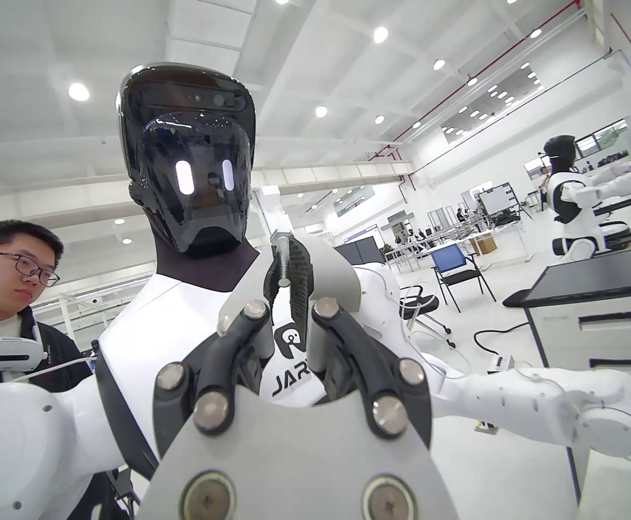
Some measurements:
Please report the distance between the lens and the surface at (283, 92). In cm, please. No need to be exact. 433 cm from the camera.
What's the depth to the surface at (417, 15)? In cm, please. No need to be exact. Around 369 cm.
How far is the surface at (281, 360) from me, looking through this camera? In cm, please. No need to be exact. I'd say 21 cm.
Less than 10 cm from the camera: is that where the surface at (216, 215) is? No.
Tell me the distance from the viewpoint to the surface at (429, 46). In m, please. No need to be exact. The depth is 4.29 m.
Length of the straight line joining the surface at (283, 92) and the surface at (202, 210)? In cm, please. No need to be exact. Around 496 cm, point to point.
